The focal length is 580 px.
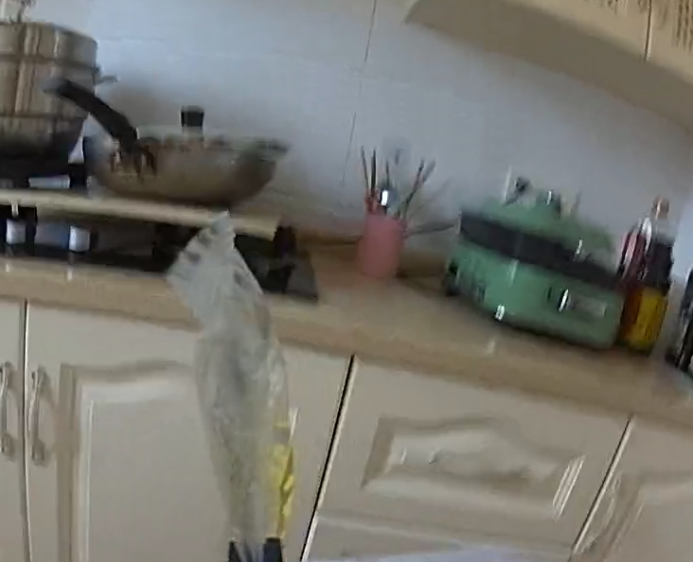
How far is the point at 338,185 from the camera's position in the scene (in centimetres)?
120.6

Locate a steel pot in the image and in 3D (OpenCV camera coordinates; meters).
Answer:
(16, 92), at (-0.517, -0.342, 0.821)

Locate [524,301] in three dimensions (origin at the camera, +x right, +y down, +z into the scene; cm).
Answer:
(26.3, 2.1, 84.0)

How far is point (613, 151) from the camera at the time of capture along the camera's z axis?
1251 mm

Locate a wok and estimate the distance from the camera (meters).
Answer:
(186, 162), 0.798 meters

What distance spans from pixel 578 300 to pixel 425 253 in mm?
453

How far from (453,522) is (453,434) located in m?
0.136

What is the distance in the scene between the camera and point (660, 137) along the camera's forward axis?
4.114 feet

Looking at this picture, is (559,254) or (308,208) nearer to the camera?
(559,254)

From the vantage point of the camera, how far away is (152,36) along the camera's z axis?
1.128 metres

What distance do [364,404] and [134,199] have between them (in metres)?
0.435

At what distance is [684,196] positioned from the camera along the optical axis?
50.39 inches

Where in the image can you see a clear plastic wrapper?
(237, 365)

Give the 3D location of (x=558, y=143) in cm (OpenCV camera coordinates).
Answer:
(47.8, -32.5, 123.6)

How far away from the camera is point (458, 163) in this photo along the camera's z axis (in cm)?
122.0

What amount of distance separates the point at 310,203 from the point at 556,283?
1.845 ft

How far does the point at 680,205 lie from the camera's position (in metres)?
1.284

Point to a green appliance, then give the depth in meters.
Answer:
(537, 281), 0.830 meters

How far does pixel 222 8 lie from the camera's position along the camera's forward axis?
1.133m

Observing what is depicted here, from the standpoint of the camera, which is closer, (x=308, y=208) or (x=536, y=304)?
(x=536, y=304)

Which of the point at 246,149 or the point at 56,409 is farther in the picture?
the point at 246,149
